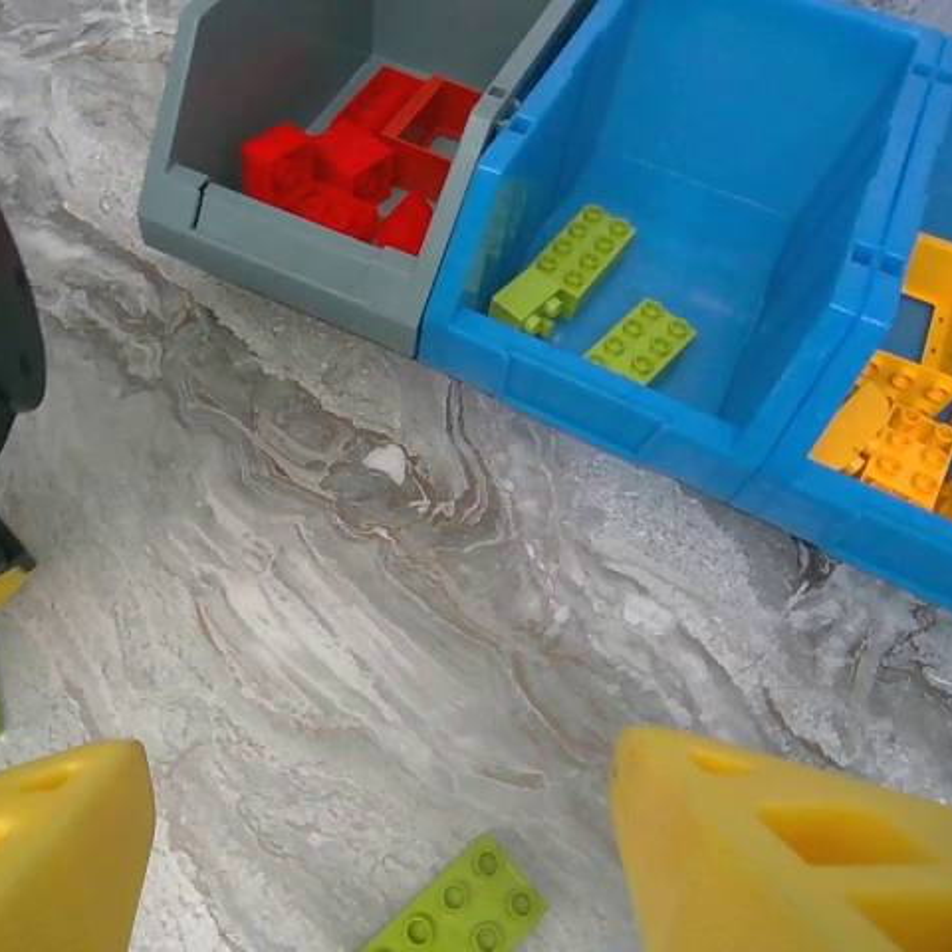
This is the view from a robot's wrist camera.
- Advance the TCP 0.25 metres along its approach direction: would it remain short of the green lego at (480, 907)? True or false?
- False.
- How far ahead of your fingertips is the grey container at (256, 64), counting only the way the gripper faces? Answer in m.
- 0.385 metres.
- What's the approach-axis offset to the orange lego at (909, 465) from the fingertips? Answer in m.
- 0.247 metres.
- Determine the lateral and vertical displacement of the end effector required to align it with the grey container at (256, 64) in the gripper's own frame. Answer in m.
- Left: 0.059 metres; up: 0.095 metres.
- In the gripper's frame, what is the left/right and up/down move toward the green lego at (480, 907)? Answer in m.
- Right: 0.036 metres; down: 0.170 metres.
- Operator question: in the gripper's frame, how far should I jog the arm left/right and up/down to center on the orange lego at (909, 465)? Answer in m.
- Right: 0.244 metres; down: 0.072 metres.
